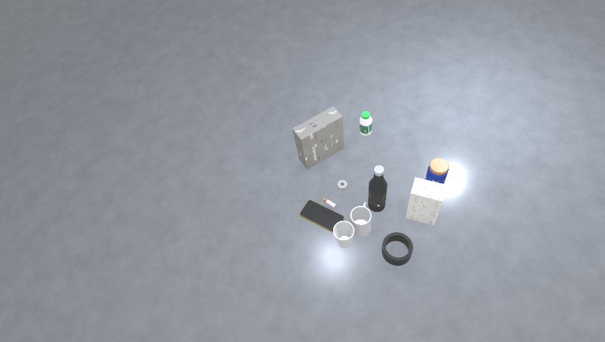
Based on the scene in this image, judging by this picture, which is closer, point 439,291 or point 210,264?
point 439,291

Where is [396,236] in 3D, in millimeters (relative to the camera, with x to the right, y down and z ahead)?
(307, 216, 1338)

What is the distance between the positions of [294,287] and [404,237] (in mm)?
391

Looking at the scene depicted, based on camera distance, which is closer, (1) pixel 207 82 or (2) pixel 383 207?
(2) pixel 383 207

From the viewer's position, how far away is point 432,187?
126.4 centimetres

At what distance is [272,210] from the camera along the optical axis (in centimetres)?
148.4

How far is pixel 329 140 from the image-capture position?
1498 millimetres

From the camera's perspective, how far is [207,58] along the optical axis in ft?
6.492

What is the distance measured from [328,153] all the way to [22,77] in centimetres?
165.6

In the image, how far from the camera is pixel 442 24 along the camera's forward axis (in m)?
1.910

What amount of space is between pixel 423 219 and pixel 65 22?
2.199 m

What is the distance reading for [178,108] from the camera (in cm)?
182.0

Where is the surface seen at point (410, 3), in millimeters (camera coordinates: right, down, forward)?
(534, -827, 2018)

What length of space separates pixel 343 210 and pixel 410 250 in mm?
275

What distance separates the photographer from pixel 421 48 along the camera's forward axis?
184.3 cm

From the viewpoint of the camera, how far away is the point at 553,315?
1187 mm

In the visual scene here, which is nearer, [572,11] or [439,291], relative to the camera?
[439,291]
